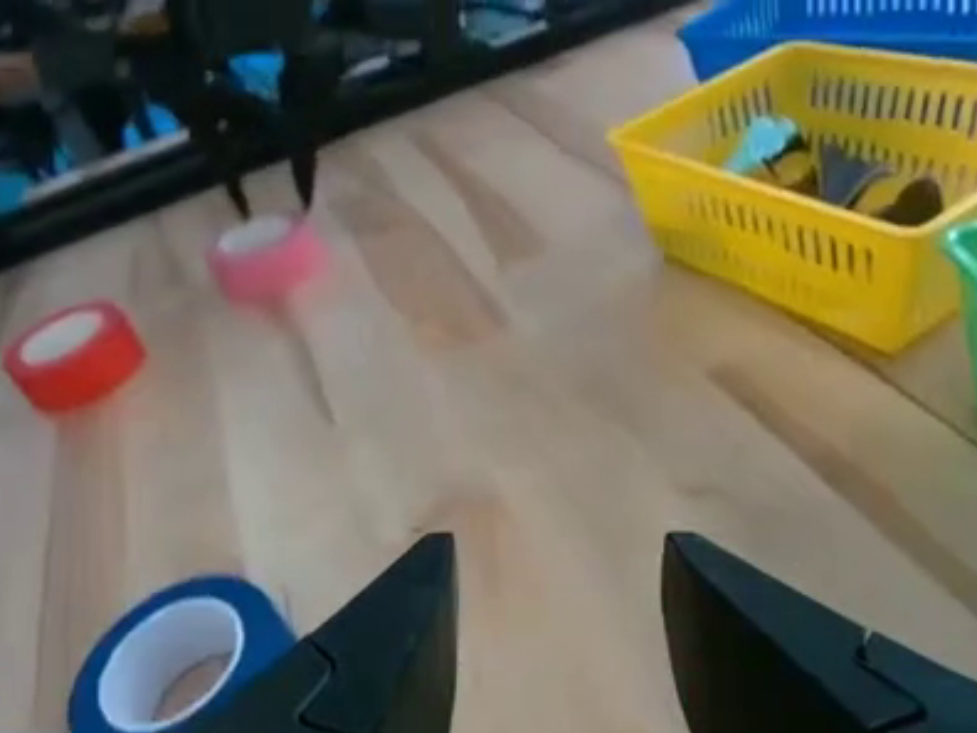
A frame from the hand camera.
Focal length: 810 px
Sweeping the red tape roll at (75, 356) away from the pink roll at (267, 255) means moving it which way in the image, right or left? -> Left
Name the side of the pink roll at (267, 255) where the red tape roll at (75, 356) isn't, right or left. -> Right
